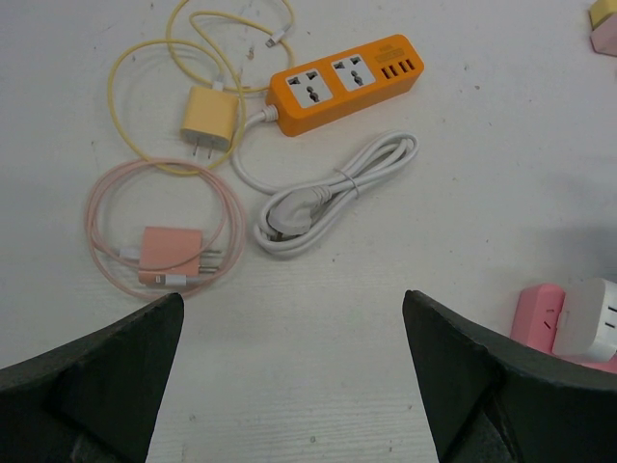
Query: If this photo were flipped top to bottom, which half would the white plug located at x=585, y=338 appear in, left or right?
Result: Right.
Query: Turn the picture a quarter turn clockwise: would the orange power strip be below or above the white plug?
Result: Above.
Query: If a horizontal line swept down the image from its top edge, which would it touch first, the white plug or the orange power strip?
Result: The orange power strip.
